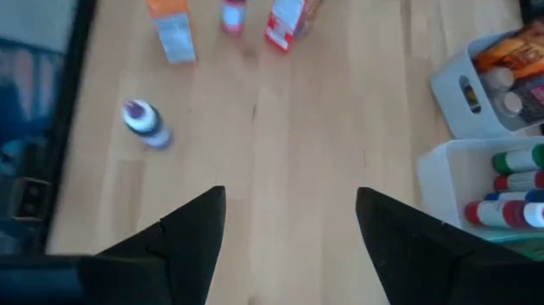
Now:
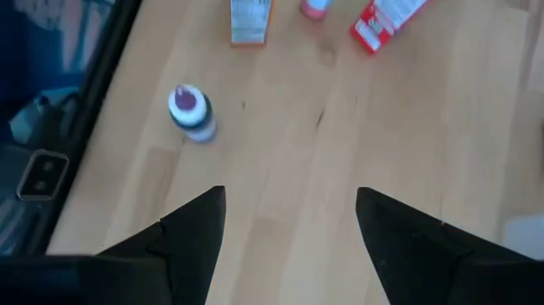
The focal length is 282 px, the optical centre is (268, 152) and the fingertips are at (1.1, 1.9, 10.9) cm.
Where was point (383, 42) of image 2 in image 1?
[290, 42]
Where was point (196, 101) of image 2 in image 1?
[145, 110]
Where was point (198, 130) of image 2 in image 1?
[153, 134]
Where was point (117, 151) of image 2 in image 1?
[89, 169]
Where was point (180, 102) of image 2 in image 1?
[132, 112]
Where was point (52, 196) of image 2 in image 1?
[41, 216]
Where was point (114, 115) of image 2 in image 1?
[82, 141]
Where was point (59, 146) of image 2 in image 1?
[38, 174]
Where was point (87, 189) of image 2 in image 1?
[70, 204]
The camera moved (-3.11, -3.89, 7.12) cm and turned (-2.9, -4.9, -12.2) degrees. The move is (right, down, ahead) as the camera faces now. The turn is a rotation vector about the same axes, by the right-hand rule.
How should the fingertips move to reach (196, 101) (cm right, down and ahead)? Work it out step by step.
Same point in image 1: (145, 110)
Lens distortion: small
With the camera's turn undone = (145, 110) rotated by (2.9, 4.9, 12.2) degrees = (184, 75)
Parallax in y = 75 − 101 = -26 px
Pixels from centre = 75 − 152 = -77 px
Depth = (focal length × move down − pixels from centre × move ahead) ÷ parallax = (282 × (-3.89) − (-77) × 7.12) ÷ (-26) = (-1096.98 − (-548.24)) ÷ (-26) = -548.74 ÷ (-26) = 21.1 cm
Right of the camera = (x − centre x) × depth ÷ focal length = (196 − 268) × 21.1 ÷ 282 = -5.4 cm
Down from the camera = (y − centre y) × depth ÷ focal length = (101 − 152) × 21.1 ÷ 282 = -3.8 cm
From the fingertips = (right, down, depth) − fingertips = (-5.4, -3.8, 21.1) − (1.1, 1.9, 10.9) = (-6.5, -5.7, 10.2) cm
Would the fingertips close on that exact spot? no
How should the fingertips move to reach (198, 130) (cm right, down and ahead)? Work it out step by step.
Same point in image 1: (153, 134)
Lens distortion: small
With the camera's turn undone = (153, 134) rotated by (2.9, 4.9, 12.2) degrees = (187, 100)
Parallax in y = 100 − 130 = -30 px
Pixels from centre = 100 − 152 = -52 px
Depth = (focal length × move down − pixels from centre × move ahead) ÷ parallax = (282 × (-3.89) − (-52) × 7.12) ÷ (-30) = (-1096.98 − (-370.24)) ÷ (-30) = -726.74 ÷ (-30) = 24.2 cm
Right of the camera = (x − centre x) × depth ÷ focal length = (198 − 268) × 24.2 ÷ 282 = -6.0 cm
Down from the camera = (y − centre y) × depth ÷ focal length = (130 − 152) × 24.2 ÷ 282 = -1.9 cm
From the fingertips = (right, down, depth) − fingertips = (-6.0, -1.9, 24.2) − (1.1, 1.9, 10.9) = (-7.1, -3.8, 13.3) cm
Would the fingertips close on that exact spot? no
